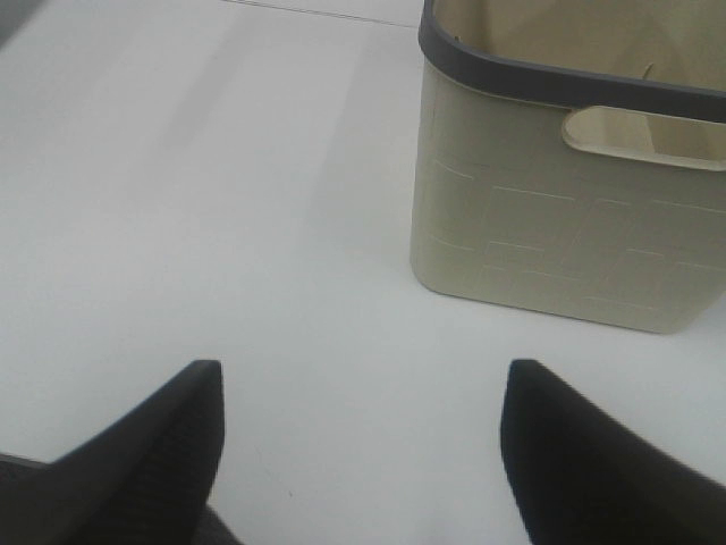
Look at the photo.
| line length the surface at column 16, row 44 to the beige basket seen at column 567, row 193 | 22.5 in. |
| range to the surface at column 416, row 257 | 15.6 in. |
